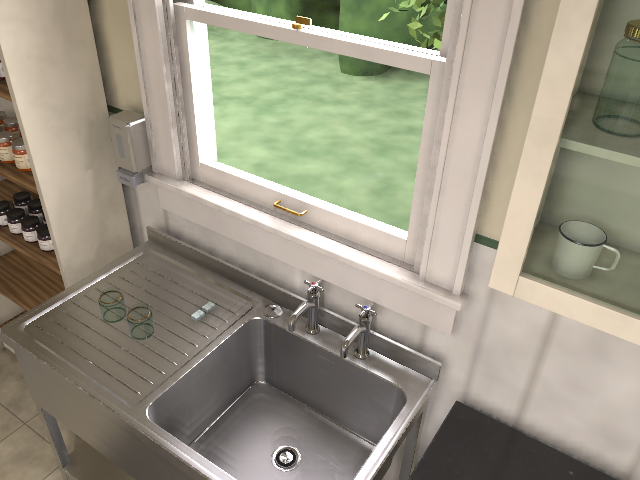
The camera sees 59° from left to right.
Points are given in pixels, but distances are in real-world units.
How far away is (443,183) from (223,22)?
0.756 metres

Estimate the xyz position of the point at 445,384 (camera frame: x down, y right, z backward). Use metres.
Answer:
(0.430, 0.374, -1.701)

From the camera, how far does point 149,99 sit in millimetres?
1838

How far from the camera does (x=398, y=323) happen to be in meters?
1.695

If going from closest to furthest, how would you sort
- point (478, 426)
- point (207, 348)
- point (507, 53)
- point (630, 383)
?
1. point (507, 53)
2. point (630, 383)
3. point (478, 426)
4. point (207, 348)

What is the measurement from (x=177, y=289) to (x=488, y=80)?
1238 mm

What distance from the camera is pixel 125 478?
211.9 cm

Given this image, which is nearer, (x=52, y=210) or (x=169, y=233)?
(x=52, y=210)

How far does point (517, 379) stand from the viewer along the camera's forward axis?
5.044 ft

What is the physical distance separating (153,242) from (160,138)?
447 millimetres

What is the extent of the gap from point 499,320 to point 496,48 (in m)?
0.689

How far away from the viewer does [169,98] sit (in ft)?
5.854

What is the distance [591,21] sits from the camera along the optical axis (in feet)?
2.617

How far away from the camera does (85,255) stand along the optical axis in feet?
6.882

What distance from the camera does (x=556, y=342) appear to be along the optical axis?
1.414 m

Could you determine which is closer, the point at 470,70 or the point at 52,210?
the point at 470,70

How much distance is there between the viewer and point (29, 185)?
6.216ft

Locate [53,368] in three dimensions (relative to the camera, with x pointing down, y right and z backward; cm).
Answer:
(36.7, -76.2, -163.3)

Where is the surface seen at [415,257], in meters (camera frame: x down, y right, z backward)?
(0.047, 0.259, -1.546)

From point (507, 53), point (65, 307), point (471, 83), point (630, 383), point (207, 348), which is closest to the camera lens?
point (507, 53)

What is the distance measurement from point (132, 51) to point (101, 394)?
1049 millimetres

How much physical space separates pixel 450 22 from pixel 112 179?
1.355m

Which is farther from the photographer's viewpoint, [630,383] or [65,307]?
[65,307]
